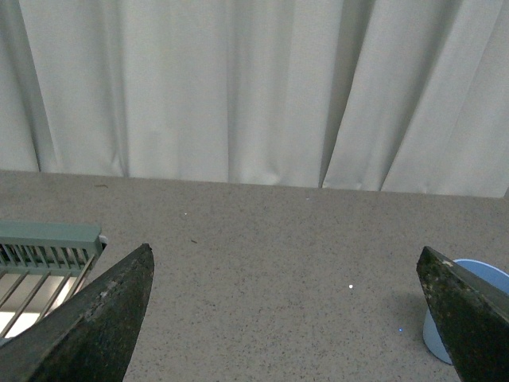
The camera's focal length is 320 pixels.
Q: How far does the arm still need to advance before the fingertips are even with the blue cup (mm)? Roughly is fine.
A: 182
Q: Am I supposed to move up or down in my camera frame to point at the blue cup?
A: down
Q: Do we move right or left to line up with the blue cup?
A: right
